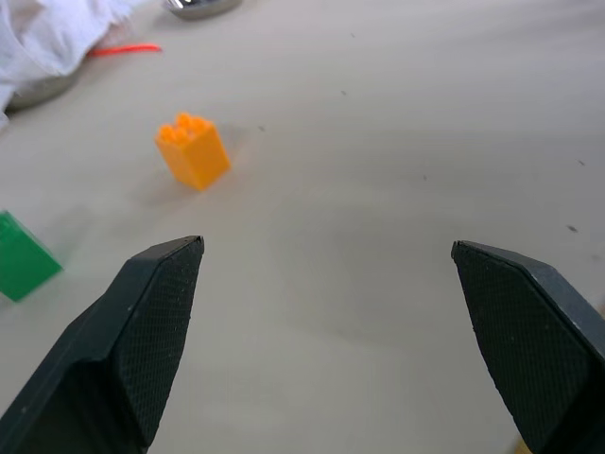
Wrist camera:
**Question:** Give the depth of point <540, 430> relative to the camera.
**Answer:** 6.7 cm

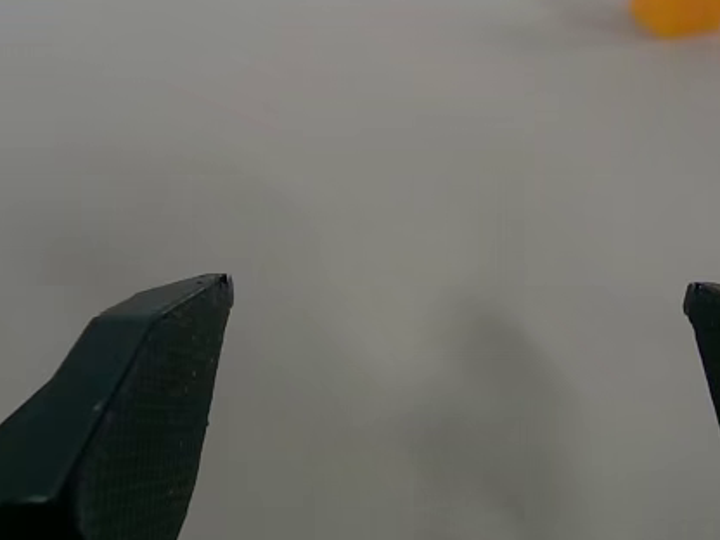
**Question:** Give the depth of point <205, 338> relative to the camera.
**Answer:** 9.3 cm

